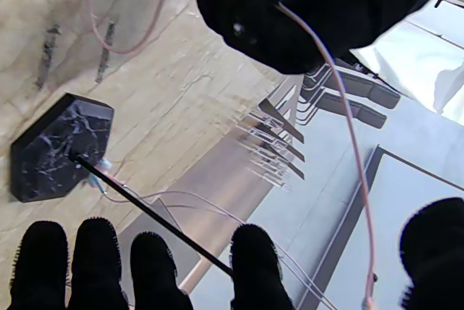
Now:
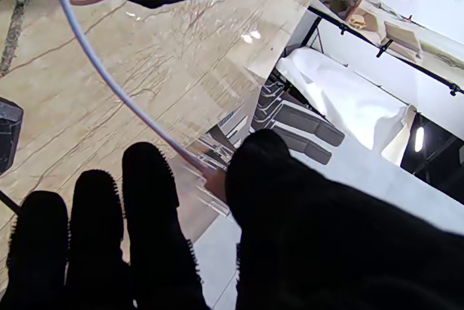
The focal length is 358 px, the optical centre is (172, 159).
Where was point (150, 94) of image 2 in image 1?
[207, 79]
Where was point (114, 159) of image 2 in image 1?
[178, 140]
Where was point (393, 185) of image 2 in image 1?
[455, 145]
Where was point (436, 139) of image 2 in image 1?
out of view
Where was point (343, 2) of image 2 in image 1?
out of view
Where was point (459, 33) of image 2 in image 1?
out of view
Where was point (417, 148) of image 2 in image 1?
out of view
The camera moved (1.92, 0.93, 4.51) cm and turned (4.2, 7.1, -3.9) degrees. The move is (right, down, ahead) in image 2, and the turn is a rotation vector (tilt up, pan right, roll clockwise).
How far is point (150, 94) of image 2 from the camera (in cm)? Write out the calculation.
Same point in image 1: (207, 79)
Lens distortion: small
With the camera's turn undone = (207, 79) rotated by (-4.2, -7.1, 3.9) degrees = (167, 108)
Disparity in x = 167 − 150 = 17 px
Pixels from centre = 167 − 172 = -5 px
Depth = (focal length × move right − pixels from centre × move ahead) / disparity = (358 × 1.92 − (-5) × 4.51) / 17 = (687.36 − (-22.55)) / 17 = 709.91 / 17 = 41.8 cm
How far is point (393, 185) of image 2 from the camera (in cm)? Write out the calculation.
Same point in image 1: (455, 145)
Lens distortion: small
With the camera's turn undone = (455, 145) rotated by (-4.2, -7.1, 3.9) degrees = (389, 188)
Disparity in x = 389 − 393 = -4 px, too small to triangulate
Estimated depth ≈ 108.3 cm
